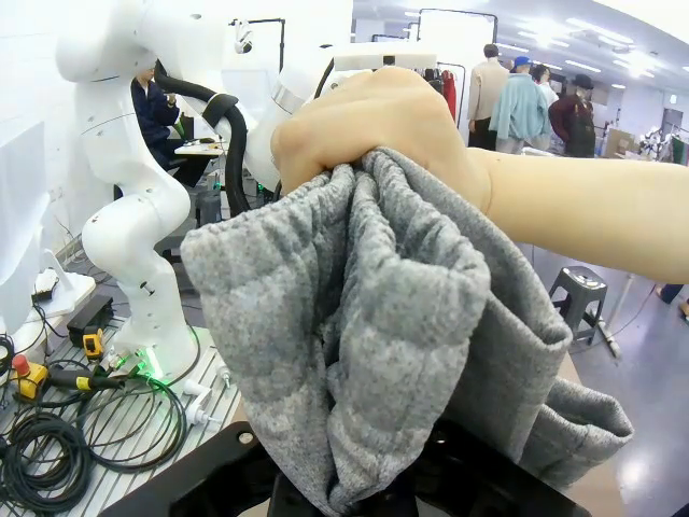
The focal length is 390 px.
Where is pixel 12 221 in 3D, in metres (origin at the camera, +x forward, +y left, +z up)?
(0.649, 0.757, 0.110)

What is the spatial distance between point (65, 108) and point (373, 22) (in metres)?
4.252

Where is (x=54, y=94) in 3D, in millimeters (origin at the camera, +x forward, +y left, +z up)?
(1962, 2014, 1215)

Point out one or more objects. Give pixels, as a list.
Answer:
- pants [366,323]

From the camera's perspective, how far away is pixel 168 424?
0.654 meters

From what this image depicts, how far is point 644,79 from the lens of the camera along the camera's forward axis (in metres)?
4.057

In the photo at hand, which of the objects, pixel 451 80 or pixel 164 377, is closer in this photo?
pixel 164 377

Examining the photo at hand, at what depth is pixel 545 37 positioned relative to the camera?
4.221 m

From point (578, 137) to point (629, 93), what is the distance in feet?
9.314

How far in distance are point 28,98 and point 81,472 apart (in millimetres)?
2434

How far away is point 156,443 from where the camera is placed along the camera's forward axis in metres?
0.613

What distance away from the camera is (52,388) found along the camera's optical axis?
668 mm

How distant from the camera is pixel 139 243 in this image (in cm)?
62.9

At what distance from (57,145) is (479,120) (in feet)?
13.069

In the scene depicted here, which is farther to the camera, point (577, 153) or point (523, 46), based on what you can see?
point (523, 46)

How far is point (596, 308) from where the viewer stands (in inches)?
78.99

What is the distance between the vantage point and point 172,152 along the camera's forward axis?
8.729 ft

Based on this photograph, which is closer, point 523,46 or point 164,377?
point 164,377
